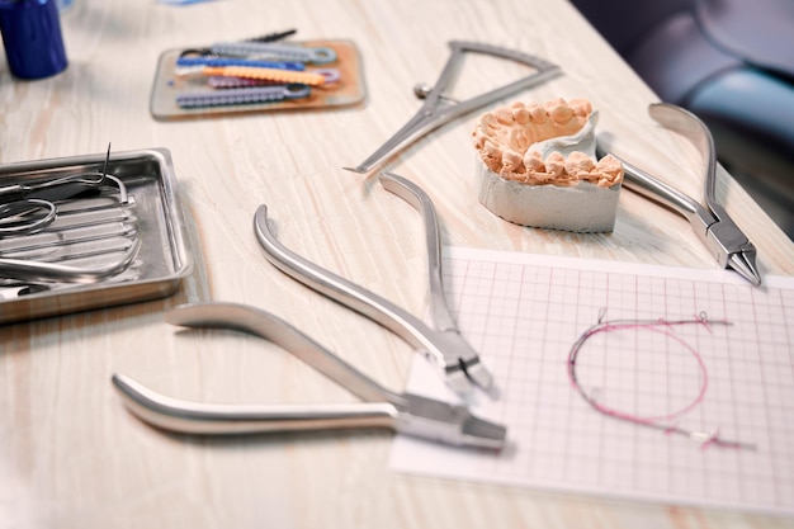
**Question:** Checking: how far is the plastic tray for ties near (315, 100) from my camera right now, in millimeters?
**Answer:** About 575 mm.

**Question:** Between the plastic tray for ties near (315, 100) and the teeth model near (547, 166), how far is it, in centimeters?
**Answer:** It's about 14.7 cm.

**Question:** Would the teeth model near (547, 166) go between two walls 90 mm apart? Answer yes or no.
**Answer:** yes

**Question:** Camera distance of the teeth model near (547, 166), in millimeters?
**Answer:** The depth is 468 mm.

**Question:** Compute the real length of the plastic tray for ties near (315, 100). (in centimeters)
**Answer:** 9.9 cm end to end.

